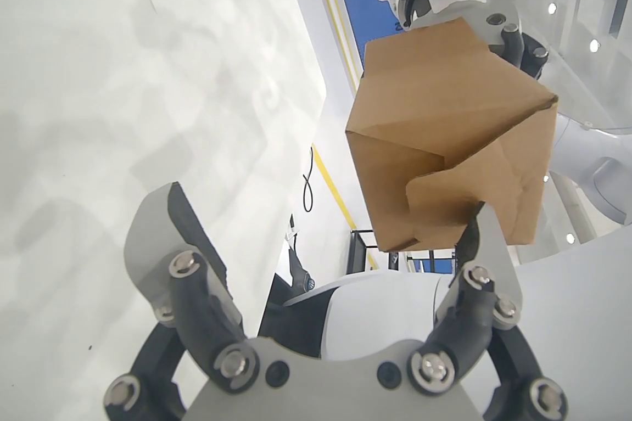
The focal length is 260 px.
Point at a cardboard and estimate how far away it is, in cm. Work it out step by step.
Pixel: (447, 127)
Endpoints: (347, 139), (554, 127)
Apparent size = √((554 − 347)² + (139 − 127)²) = 207 px
Real size ≈ 8.0 cm
Distance from the camera = focal length × real size / apparent size = 260 × 8.0 / 207 = 10.0 cm
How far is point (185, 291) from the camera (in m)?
0.07
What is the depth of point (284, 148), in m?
0.41
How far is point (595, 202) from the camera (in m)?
0.42
